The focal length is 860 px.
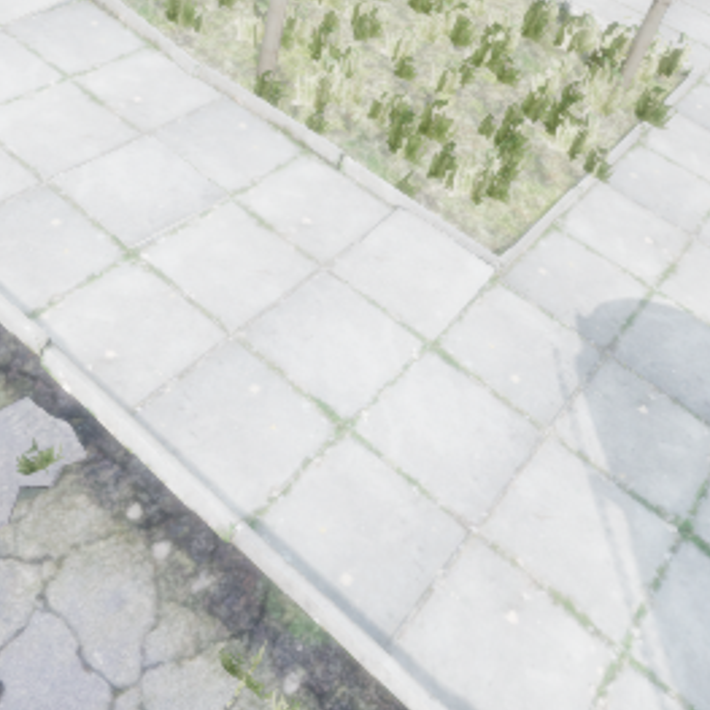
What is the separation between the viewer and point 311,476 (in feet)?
18.0

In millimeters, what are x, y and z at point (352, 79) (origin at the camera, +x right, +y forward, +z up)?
(-31, 8314, 2790)

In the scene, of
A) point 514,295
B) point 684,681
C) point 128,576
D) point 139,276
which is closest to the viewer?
point 128,576

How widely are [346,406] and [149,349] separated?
135 centimetres

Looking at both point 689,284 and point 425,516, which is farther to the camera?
point 689,284

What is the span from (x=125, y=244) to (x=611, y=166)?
436 cm

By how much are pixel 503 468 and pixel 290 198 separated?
2745 millimetres

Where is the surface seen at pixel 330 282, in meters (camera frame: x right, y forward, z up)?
(-0.19, 6.51, 0.59)

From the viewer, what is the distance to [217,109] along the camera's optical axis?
752 cm

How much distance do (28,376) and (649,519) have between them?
4.02 m

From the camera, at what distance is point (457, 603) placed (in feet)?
17.1

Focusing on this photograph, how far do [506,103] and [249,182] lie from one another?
3.18 metres

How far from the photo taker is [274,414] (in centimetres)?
568

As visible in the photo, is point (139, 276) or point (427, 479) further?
point (139, 276)

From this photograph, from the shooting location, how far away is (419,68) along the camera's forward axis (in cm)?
872

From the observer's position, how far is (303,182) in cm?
716

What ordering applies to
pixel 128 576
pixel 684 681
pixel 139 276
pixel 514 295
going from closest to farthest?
1. pixel 128 576
2. pixel 684 681
3. pixel 139 276
4. pixel 514 295

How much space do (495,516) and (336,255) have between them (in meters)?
2.30

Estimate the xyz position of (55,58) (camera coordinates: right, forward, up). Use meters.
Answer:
(-2.74, 7.46, 2.72)

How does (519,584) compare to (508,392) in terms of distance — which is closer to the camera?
(519,584)

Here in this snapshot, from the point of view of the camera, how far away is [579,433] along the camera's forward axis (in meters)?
6.16

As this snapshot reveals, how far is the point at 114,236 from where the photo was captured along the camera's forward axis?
6.30 m

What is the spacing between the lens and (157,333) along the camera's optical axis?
19.2 ft
